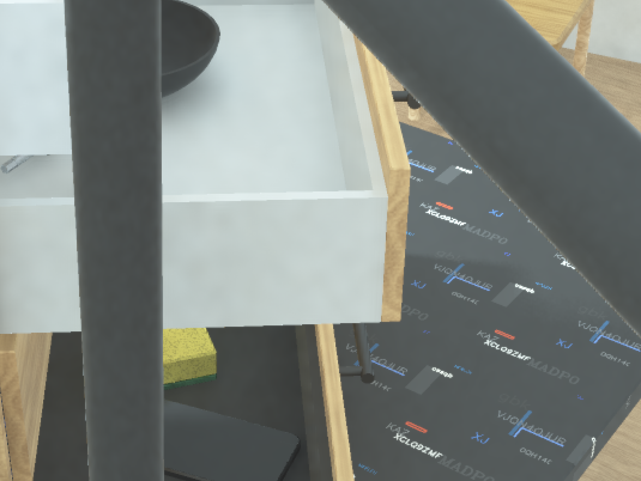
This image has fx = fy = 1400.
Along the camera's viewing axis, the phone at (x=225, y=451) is 113.1 centimetres out.
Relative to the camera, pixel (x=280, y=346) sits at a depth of 125.8 centimetres.
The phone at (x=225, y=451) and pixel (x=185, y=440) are 3.6 centimetres apart.
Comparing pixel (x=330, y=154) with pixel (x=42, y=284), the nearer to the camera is pixel (x=42, y=284).
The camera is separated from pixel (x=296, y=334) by 126.0 centimetres.
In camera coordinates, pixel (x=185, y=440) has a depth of 114.1 centimetres.
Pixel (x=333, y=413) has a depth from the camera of 101.7 centimetres.
